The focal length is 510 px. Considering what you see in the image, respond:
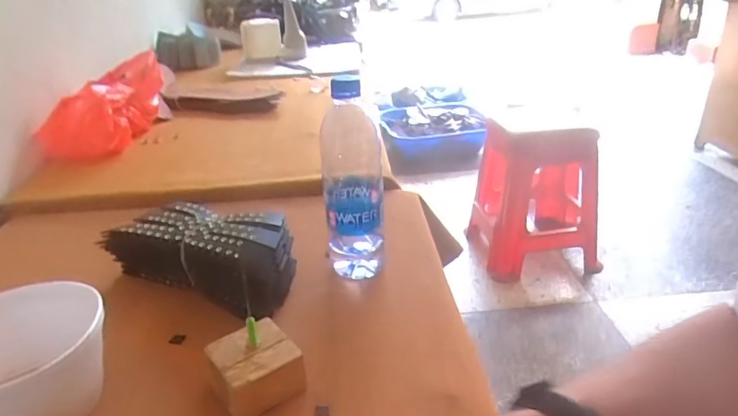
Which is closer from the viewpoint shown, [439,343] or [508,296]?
[439,343]

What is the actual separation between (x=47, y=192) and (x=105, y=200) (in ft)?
0.366

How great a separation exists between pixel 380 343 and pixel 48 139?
743mm

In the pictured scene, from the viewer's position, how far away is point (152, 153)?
94.7 centimetres

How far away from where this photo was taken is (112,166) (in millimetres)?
911

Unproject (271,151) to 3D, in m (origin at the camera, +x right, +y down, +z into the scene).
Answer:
(-0.190, -0.110, 0.992)

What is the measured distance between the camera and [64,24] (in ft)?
3.738

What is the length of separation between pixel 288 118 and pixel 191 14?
3.863 ft

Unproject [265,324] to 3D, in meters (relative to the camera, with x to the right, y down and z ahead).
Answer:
(-0.092, 0.103, 0.449)

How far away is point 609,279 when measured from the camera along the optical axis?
1816 millimetres

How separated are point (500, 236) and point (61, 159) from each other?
1384 mm

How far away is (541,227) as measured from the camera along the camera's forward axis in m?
2.265

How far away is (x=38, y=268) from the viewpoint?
63.1 cm

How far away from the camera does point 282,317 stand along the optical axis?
21.41 inches

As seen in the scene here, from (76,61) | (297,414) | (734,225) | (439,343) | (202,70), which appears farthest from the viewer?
(734,225)

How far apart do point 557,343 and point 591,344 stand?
0.351 ft

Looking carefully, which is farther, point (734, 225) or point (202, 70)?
point (734, 225)

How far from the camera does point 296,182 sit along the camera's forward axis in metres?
0.790

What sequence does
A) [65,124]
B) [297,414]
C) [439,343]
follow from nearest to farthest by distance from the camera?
[297,414], [439,343], [65,124]

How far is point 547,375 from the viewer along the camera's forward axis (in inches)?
59.12

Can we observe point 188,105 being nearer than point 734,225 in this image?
Yes

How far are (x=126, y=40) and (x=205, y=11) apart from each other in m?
1.113

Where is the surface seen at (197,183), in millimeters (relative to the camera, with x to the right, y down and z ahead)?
(-275, -39, 817)
